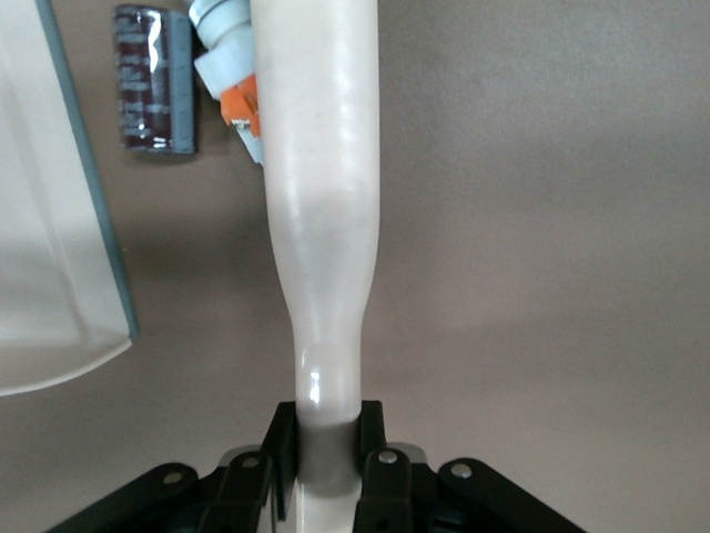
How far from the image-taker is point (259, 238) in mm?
196

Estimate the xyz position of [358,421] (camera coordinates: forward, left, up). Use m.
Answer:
(0.142, 0.000, -0.051)

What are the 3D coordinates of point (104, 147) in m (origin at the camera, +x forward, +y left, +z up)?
(0.188, 0.112, 0.054)

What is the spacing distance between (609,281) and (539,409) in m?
0.071

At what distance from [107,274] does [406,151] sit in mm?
150

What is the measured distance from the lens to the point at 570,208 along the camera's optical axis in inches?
7.35

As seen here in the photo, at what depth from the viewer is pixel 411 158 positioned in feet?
0.603

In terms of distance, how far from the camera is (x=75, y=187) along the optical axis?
0.625ft

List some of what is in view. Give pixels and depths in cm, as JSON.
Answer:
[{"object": "dark block", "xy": [156, 93], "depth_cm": 16.4}]

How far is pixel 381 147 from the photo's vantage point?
0.601 feet

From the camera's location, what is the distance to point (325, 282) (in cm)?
13.5

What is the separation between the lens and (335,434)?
0.137 metres

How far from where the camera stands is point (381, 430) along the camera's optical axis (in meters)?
0.136

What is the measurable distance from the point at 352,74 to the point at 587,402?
18.9cm

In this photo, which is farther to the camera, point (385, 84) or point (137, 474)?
point (137, 474)

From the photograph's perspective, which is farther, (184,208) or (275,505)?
(184,208)

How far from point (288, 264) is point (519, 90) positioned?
0.120 meters
